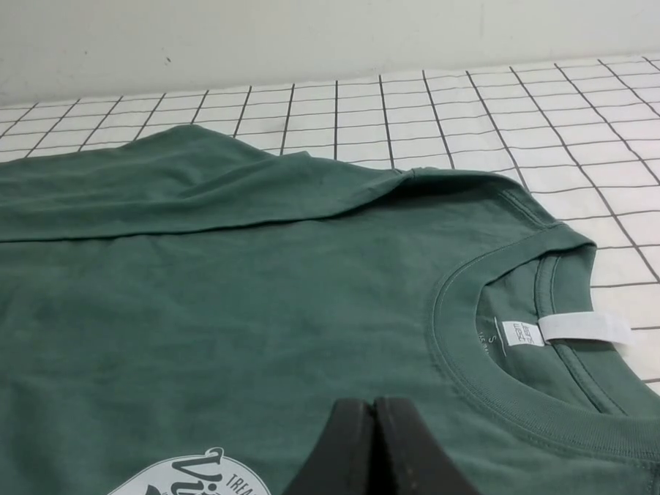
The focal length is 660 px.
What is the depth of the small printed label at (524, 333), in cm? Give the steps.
Real size ≈ 1.9 cm
Edges: (504, 333), (541, 333)
Size in the image = 541 − 504 = 37 px
Distance = focal length × real size / size in the image = 660 × 1.9 / 37 = 33.9 cm
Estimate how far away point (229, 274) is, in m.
0.429
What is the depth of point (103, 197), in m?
0.509
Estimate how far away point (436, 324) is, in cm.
36.8
